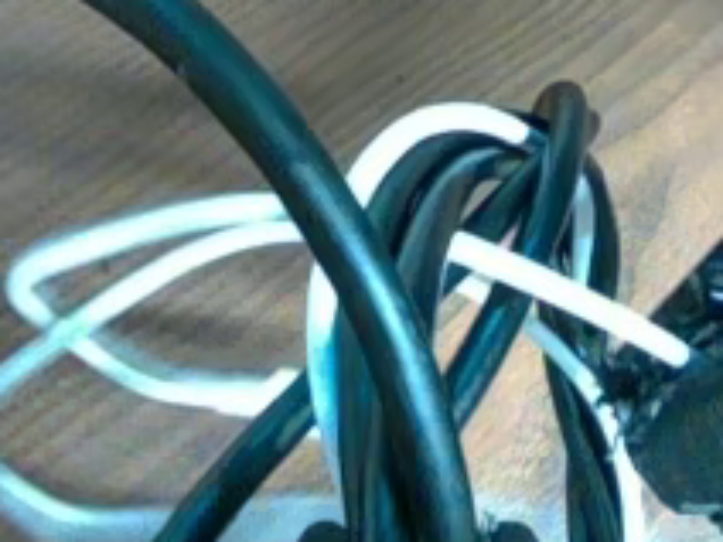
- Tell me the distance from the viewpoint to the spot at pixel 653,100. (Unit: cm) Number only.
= 31.8
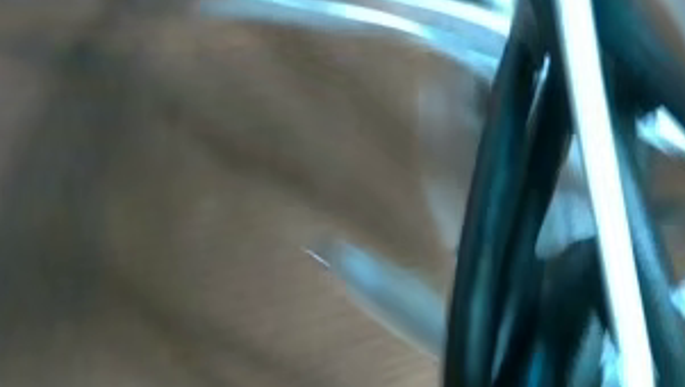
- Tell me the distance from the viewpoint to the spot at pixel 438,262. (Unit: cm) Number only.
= 26.2
